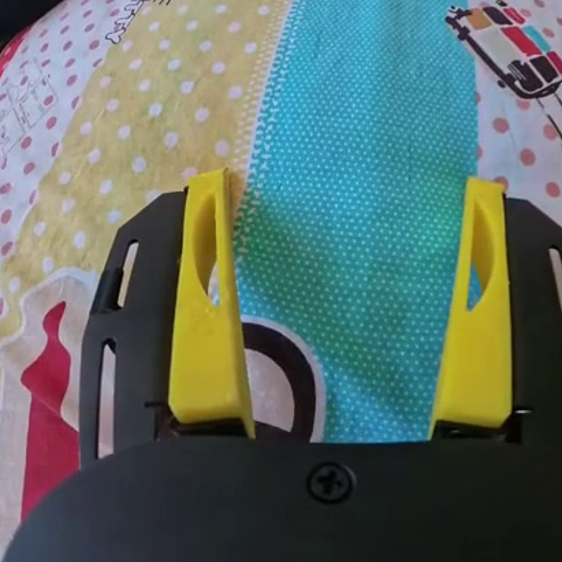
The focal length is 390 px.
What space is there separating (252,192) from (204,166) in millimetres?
27

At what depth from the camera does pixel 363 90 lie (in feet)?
0.551

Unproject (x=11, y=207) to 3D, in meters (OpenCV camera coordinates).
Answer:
(-0.152, -0.031, 0.189)

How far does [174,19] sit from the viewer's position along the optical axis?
0.667ft

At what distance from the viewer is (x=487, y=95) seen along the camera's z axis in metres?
0.157

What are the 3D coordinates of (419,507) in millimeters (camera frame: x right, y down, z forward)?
(18, 34, 50)

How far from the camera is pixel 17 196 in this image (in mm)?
190

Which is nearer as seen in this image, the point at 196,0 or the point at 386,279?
the point at 386,279

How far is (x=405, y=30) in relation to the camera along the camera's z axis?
0.569 ft

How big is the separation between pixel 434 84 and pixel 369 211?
0.078 metres

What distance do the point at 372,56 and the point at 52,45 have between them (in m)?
0.232

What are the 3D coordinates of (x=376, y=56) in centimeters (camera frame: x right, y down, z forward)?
(4.7, -11.4, 17.1)

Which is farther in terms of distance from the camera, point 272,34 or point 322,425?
point 272,34

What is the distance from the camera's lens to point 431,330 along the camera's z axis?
0.141 metres

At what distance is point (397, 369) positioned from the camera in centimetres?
14.0

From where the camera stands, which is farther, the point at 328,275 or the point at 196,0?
the point at 196,0

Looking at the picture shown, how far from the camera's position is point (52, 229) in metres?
0.179

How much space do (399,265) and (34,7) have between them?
1.137 ft

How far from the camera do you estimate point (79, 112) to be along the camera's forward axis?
0.647 ft

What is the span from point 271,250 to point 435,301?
0.068 metres

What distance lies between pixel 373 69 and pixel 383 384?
0.148 meters
